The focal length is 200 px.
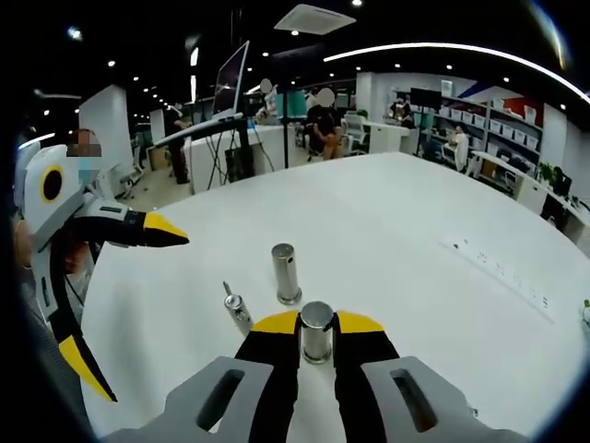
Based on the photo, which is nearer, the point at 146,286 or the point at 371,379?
the point at 371,379

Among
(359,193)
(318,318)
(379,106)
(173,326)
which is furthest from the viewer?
(379,106)

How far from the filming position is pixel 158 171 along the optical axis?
12.651ft

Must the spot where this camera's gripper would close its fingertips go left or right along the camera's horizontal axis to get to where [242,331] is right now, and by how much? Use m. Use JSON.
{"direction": "left", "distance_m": 0.056}

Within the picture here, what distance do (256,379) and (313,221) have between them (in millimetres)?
280

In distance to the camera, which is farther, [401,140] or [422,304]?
[401,140]

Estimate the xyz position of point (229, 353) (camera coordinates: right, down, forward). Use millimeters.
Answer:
(-70, 114, 137)

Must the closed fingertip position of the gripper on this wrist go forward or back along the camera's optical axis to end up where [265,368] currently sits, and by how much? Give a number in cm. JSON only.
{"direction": "back", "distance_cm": 7.1}

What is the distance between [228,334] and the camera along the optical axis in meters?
0.154

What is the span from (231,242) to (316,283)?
0.476 feet

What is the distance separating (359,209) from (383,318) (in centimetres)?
22.4

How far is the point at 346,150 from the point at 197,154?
1776mm

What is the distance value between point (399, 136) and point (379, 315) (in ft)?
11.992

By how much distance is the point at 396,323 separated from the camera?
0.160m

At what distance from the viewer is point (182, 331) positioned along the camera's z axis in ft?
0.484

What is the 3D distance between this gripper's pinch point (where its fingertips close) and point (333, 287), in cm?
8.4

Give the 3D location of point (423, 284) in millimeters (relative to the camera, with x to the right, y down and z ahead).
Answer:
(139, 71, 196)

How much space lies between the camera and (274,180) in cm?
49.1

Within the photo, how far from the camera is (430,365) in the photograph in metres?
0.114

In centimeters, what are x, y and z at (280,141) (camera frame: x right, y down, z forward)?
(-26.7, -84.2, 183.5)

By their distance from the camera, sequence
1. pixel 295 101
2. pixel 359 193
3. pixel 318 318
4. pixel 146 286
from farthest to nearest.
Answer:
pixel 295 101 > pixel 359 193 > pixel 146 286 > pixel 318 318

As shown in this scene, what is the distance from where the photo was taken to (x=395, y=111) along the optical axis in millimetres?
3632

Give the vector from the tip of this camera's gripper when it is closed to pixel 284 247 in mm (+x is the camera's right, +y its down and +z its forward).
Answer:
(-23, -42, 40)

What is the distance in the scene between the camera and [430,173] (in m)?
0.586

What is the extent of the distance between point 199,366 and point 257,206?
0.300 metres

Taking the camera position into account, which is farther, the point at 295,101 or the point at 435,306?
the point at 295,101

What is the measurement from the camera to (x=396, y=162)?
0.659 metres
